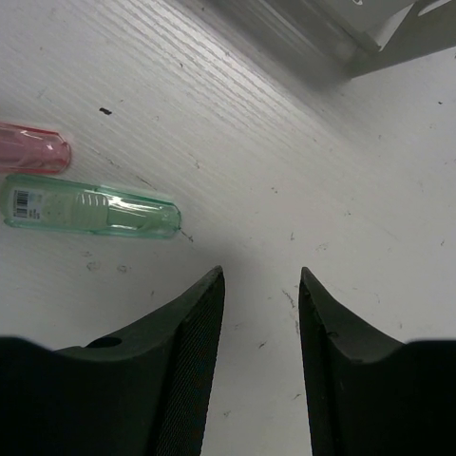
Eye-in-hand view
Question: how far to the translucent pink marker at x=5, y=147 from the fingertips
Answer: I estimate 13.6 centimetres.

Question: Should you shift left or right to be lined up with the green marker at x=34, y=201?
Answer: Confirmed: left.

